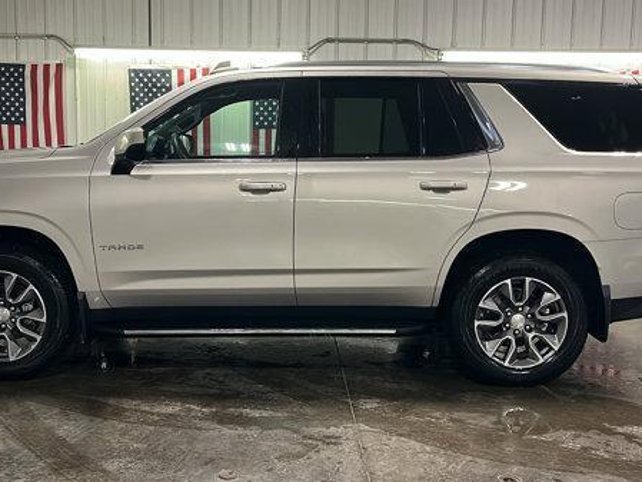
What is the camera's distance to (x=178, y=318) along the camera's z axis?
4.15m

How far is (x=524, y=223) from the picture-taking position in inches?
162

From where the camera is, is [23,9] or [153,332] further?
[23,9]

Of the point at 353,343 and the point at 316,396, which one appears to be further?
the point at 353,343

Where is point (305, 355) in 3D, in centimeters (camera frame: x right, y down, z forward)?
(-12, 83, 500)

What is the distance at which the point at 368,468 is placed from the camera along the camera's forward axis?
10.5 ft

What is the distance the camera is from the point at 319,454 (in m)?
3.33

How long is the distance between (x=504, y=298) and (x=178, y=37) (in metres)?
5.86

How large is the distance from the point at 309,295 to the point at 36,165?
179cm

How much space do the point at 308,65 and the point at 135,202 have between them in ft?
4.44

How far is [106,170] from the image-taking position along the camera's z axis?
396 cm

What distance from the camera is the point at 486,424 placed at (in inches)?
149

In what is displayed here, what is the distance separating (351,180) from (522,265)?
1155mm

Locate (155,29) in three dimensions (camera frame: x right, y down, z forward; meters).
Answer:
(-2.06, -2.62, 8.44)

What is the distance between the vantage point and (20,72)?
8.31 metres

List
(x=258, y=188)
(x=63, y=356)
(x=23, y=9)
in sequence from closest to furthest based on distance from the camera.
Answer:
1. (x=258, y=188)
2. (x=63, y=356)
3. (x=23, y=9)

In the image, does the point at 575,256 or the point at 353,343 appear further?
the point at 353,343

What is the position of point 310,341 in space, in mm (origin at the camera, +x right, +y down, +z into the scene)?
(-80, 778, 5393)

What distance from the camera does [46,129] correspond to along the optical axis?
8.39 meters

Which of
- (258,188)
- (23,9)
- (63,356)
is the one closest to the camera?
(258,188)

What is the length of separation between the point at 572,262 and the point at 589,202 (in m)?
0.43

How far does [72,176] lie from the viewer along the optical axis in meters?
3.96

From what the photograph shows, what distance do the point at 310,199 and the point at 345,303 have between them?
0.67m
